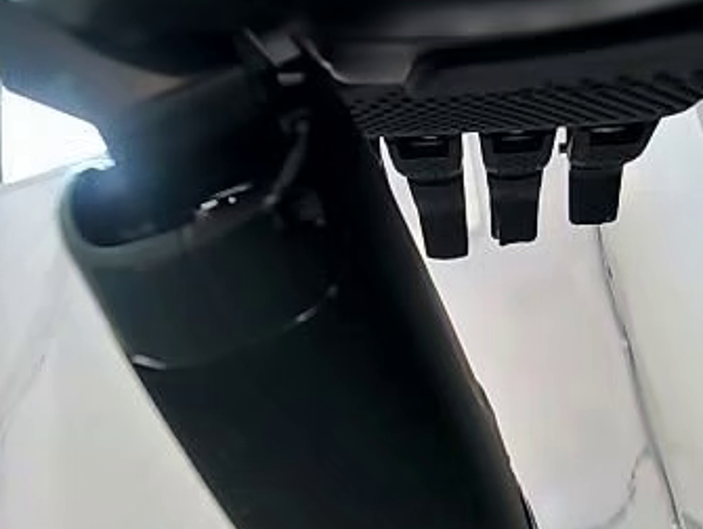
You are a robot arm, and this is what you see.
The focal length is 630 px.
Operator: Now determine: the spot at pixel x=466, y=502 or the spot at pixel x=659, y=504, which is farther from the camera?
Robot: When the spot at pixel x=466, y=502 and the spot at pixel x=659, y=504 are compared by camera distance, the farther is the spot at pixel x=659, y=504.
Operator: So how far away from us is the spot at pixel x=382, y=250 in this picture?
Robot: The camera is separated from the spot at pixel x=382, y=250 by 7.1 cm.
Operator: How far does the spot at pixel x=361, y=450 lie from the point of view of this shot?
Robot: Relative to the camera, the spot at pixel x=361, y=450 sits at a depth of 7.2 cm.
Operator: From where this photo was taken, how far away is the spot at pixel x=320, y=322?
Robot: From the lens, the spot at pixel x=320, y=322 is about 6.6 cm away.
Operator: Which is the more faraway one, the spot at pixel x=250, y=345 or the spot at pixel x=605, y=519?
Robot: In this photo, of the spot at pixel x=250, y=345 and the spot at pixel x=605, y=519, the more distant one is the spot at pixel x=605, y=519.
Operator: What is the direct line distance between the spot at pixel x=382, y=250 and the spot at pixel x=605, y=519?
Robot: The Euclidean distance from the spot at pixel x=382, y=250 to the spot at pixel x=605, y=519 measures 69.4 cm.
